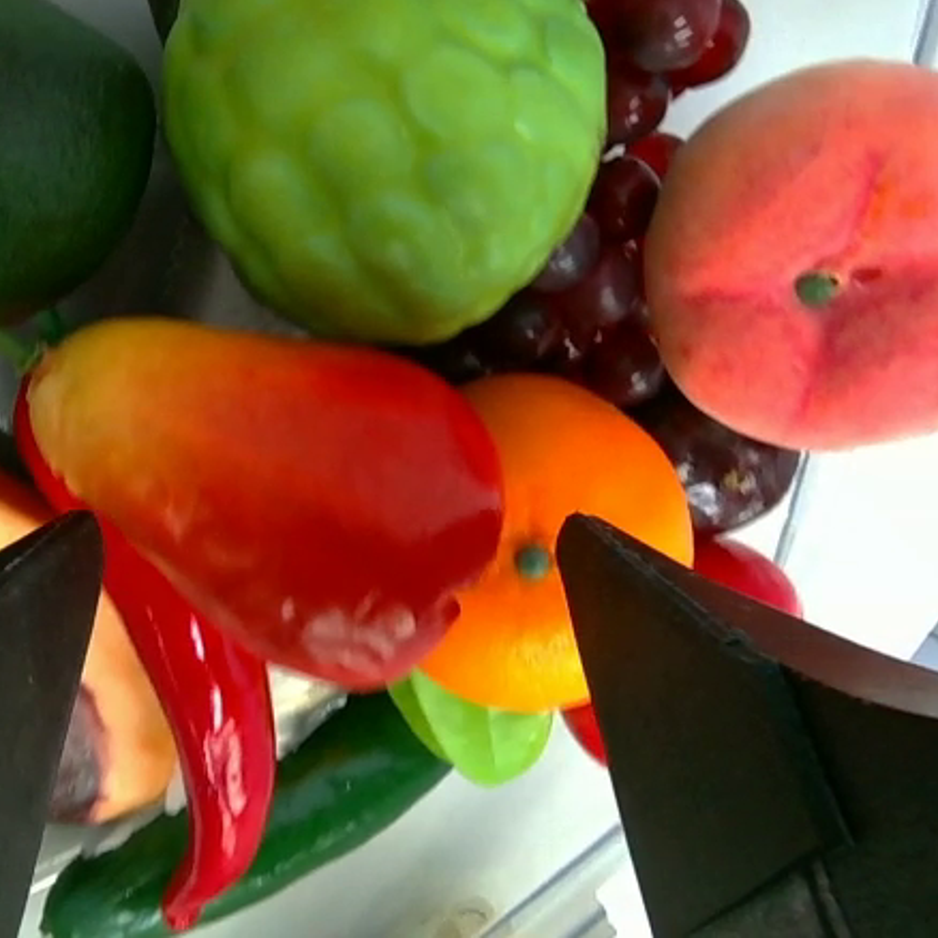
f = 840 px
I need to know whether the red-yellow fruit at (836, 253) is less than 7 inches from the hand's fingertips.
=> yes
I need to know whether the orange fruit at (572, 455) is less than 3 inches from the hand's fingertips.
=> yes
